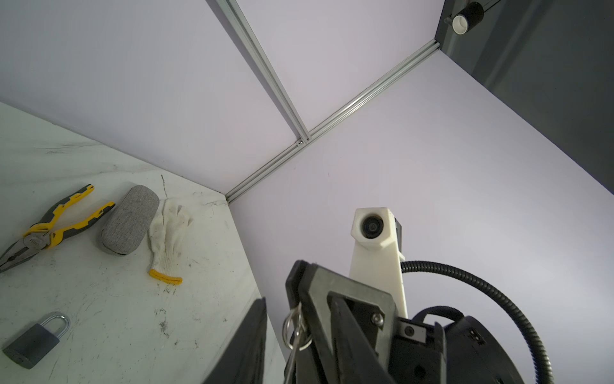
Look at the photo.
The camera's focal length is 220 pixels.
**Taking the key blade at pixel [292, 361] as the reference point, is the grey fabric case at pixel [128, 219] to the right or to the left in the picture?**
left

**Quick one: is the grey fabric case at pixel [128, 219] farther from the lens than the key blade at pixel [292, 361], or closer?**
farther

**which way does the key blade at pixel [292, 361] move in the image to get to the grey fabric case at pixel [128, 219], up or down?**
up

